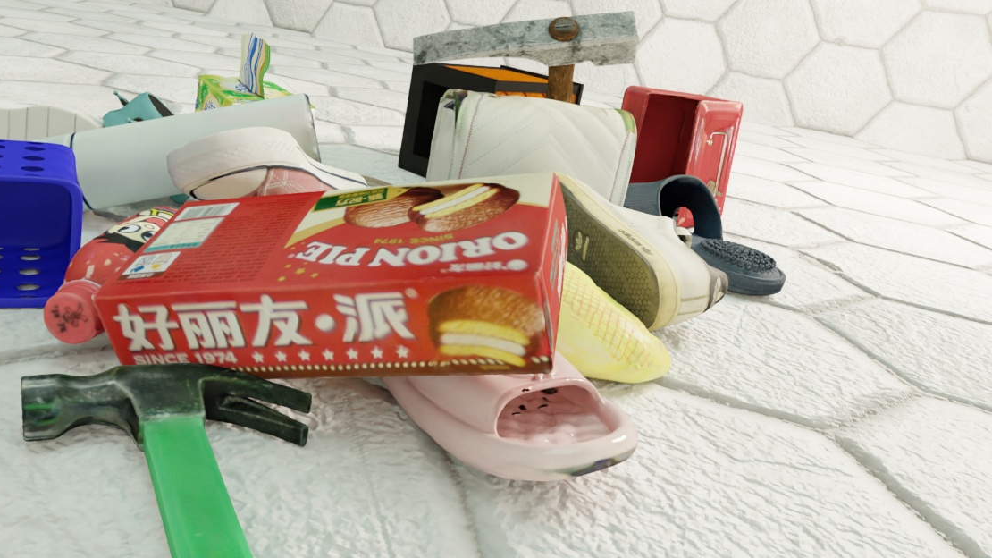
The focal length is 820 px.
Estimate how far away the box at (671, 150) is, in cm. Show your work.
Opposite edges: (621, 106), (739, 130)
Real size across the view ≈ 15.0 cm
Size in pixels = √((739 − 621)² + (130 − 106)²) = 120 px
Distance from the camera = focal length × real size ÷ size in pixels = 820 × 15.0 ÷ 120 = 102.5 cm
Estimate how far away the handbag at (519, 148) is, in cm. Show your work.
Opposite edges: (433, 131), (634, 157)
Real size across the view ≈ 21.2 cm
Size in pixels = √((634 − 433)² + (157 − 131)²) = 203 px
Distance from the camera = focal length × real size ÷ size in pixels = 820 × 21.2 ÷ 203 = 85.6 cm
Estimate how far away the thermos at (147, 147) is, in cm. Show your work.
Opposite edges: (77, 174), (316, 130)
Real size across the view ≈ 20.3 cm
Size in pixels = √((316 − 77)² + (174 − 130)²) = 243 px
Distance from the camera = focal length × real size ÷ size in pixels = 820 × 20.3 ÷ 243 = 68.5 cm
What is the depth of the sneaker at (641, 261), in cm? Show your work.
Opposite edges: (557, 174), (714, 305)
Real size across the view ≈ 17.9 cm
Size in pixels = √((714 − 557)² + (305 − 174)²) = 204 px
Distance from the camera = focal length × real size ÷ size in pixels = 820 × 17.9 ÷ 204 = 72.0 cm
